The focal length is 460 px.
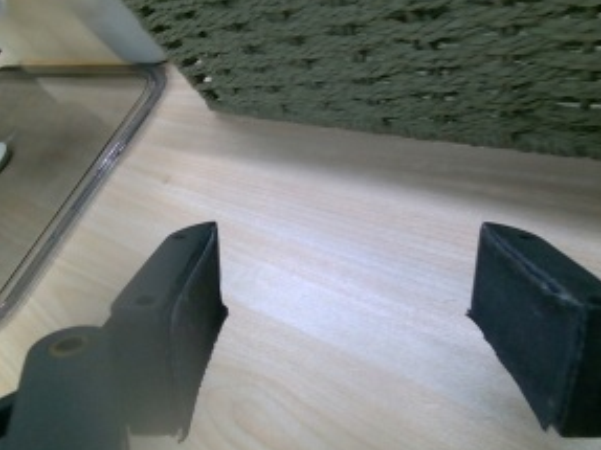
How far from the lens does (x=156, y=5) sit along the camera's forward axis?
0.201 m

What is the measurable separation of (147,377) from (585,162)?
150 mm

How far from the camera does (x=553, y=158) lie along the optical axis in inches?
6.14

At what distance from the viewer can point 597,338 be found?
66mm

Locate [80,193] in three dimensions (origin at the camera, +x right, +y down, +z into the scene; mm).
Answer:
(-134, -19, 278)

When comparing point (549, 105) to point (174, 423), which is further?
point (549, 105)

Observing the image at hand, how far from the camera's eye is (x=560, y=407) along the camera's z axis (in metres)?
0.072

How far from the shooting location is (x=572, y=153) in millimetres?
151

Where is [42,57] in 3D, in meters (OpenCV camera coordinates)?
(-0.234, -0.153, 0.414)

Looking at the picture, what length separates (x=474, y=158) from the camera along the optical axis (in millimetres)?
171

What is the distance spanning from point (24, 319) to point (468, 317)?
0.741 ft

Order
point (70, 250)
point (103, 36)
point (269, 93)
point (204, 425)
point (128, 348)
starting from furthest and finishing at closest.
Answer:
point (103, 36), point (70, 250), point (269, 93), point (204, 425), point (128, 348)

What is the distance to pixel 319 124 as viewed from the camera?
0.215 metres

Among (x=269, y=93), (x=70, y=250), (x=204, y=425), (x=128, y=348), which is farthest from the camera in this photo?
(x=70, y=250)

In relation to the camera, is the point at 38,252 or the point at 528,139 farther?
the point at 38,252

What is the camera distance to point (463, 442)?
0.127m

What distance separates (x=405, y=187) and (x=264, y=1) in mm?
87

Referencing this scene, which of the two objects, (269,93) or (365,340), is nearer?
(365,340)

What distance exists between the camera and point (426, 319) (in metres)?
0.149

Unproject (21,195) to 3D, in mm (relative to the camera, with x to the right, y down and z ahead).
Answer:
(-191, -20, 312)

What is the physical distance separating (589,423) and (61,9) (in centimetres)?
36.6

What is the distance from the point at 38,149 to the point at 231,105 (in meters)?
0.183

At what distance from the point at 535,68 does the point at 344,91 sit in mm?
74
